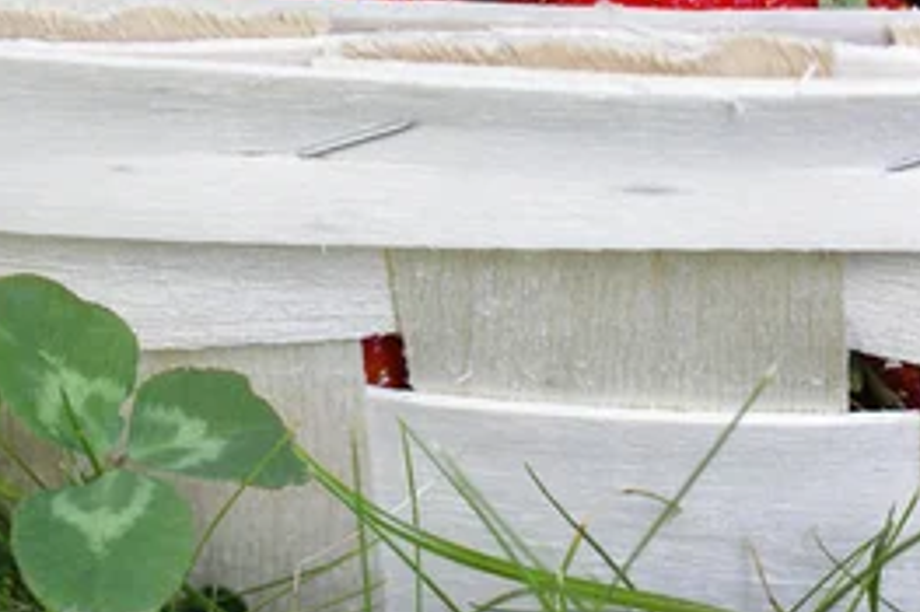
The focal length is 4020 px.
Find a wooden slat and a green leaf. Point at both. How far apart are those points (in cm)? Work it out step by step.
Wooden slat: pixel (627, 484), depth: about 42.3 cm
Green leaf: pixel (106, 547), depth: about 39.2 cm
Offset in the image plane: about 5.4 cm
Depth offset = 42.3 - 39.2 = 3.1 cm
Total distance = sqrt(offset in the image plane^2 + depth offset^2) = sqrt(5.4^2 + 3.1^2) = 6.2 cm
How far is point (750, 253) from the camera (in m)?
0.398
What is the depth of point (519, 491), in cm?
42.7
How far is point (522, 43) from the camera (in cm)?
38.4
